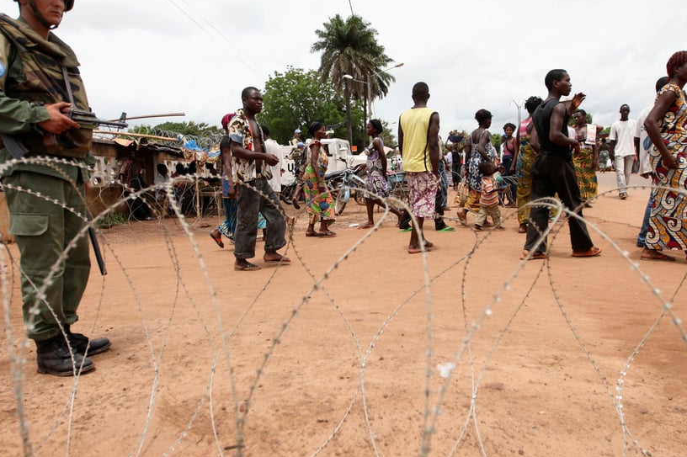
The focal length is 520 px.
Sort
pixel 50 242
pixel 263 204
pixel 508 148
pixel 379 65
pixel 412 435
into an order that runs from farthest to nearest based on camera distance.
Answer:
pixel 379 65 → pixel 508 148 → pixel 263 204 → pixel 50 242 → pixel 412 435

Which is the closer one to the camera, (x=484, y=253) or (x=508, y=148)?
(x=484, y=253)

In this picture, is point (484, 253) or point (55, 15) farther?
point (484, 253)

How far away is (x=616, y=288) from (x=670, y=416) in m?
2.34

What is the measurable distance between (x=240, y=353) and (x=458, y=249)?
4082 mm

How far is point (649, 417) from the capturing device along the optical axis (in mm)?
2166

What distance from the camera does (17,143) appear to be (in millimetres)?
2654

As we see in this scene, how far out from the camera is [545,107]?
5.29 meters

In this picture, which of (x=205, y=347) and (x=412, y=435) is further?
(x=205, y=347)

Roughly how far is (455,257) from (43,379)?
14.4 feet

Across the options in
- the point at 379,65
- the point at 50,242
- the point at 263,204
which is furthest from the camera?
the point at 379,65

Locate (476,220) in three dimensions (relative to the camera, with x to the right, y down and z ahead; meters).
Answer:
(2.39, -0.15, 9.31)

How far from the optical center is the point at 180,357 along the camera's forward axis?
3.00m

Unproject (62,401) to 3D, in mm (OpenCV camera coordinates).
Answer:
(-1322, 817, 2419)

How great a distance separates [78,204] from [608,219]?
8.27 metres

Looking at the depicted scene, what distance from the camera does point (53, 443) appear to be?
6.76ft

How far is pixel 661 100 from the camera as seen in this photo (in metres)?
4.73

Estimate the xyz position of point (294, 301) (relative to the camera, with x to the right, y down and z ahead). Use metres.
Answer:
(-0.41, 0.61, 4.28)

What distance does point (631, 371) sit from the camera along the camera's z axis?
103 inches

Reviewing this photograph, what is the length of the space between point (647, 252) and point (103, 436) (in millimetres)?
5177

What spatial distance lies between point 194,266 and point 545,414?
5097 millimetres

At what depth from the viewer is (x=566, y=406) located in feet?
7.43

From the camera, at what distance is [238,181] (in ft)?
17.8
